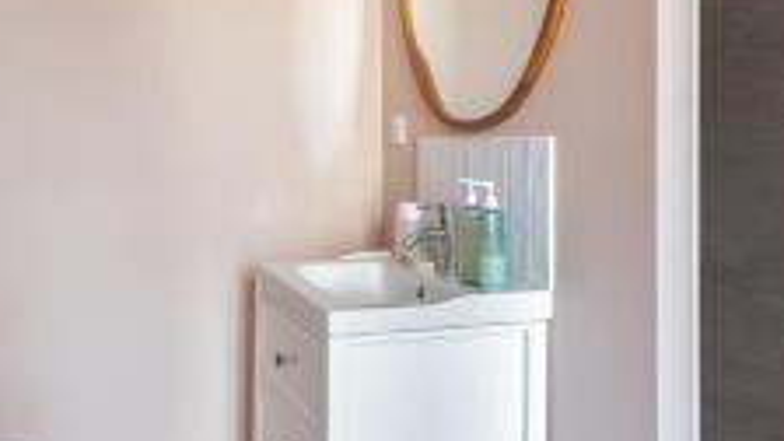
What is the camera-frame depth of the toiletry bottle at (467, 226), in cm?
174.9
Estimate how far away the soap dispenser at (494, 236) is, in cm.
168.1
